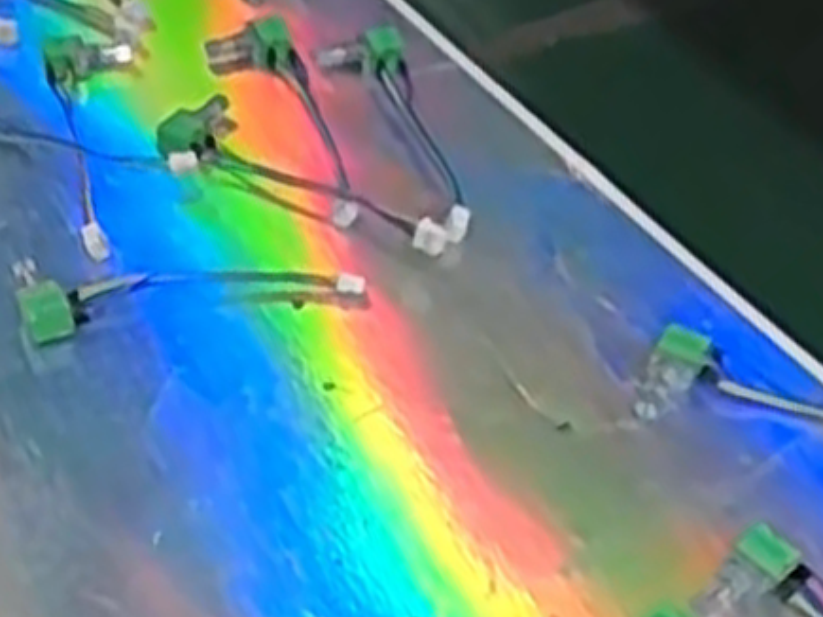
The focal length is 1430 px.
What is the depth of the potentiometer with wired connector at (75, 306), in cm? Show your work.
Edge pixels: (17, 308), (364, 301)
Physical size ≈ 9.5 cm
Size in the image = √((364 − 17)² + (308 − 301)²) = 347 px
Depth = focal length × physical size ÷ size in the image = 1430 × 9.5 ÷ 347 = 39.1 cm
